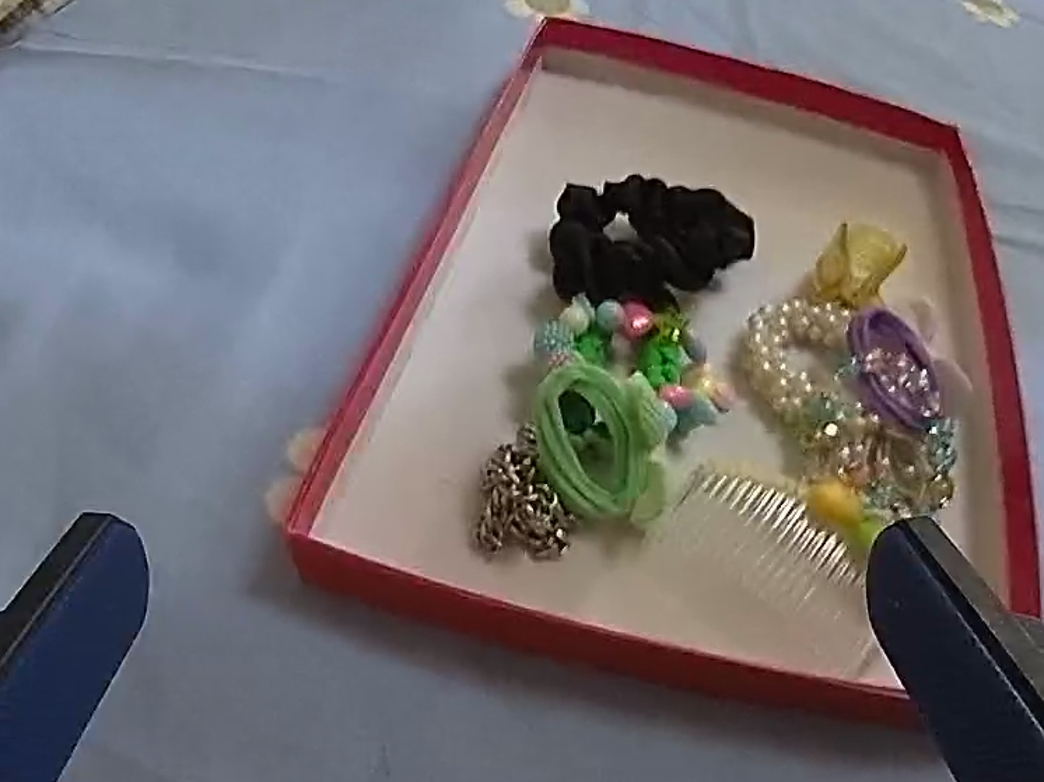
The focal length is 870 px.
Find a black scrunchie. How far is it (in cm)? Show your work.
Pixel: (690, 237)
Endpoints: (551, 231), (752, 253)
Span in the image = √((752 - 551)² + (253 - 231)²) = 202 px
Real span ≈ 7.3 cm
Distance from the camera = focal length · real span / span in the image = 870 · 7.3 / 202 = 31.4 cm
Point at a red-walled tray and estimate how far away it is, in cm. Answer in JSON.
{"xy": [598, 104], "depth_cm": 39.7}
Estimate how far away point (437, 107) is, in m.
0.387
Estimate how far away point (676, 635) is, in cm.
22.5
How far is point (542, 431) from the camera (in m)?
0.241
